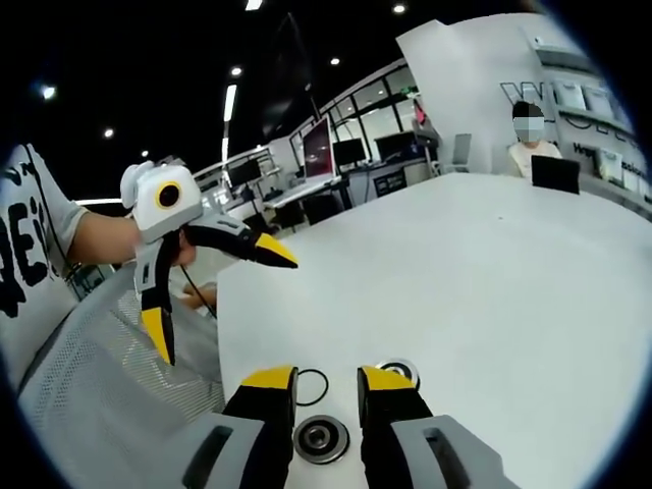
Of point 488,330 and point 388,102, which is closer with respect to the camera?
point 488,330

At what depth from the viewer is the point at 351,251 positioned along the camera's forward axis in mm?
431

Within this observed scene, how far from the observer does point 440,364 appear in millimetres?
161

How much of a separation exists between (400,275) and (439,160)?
2358 millimetres

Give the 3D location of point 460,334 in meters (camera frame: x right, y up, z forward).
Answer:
(0.136, -0.077, 0.180)

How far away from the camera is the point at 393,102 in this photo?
9.092ft

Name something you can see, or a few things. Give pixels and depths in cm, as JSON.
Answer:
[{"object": "wheel", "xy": [321, 439], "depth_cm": 11.4}]

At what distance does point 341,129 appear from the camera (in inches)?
151.39

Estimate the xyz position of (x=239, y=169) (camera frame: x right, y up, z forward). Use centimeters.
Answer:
(-143.5, 145.9, 308.3)

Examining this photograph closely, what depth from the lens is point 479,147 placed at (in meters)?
1.588

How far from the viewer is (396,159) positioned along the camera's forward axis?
2080mm

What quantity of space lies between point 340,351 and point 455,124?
249.1 centimetres

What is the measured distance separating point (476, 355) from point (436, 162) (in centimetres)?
243.9

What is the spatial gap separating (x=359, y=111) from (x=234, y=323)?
4.316 meters

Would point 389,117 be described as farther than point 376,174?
Yes

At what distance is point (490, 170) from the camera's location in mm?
1615

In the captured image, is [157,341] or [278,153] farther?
[278,153]

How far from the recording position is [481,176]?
0.750m
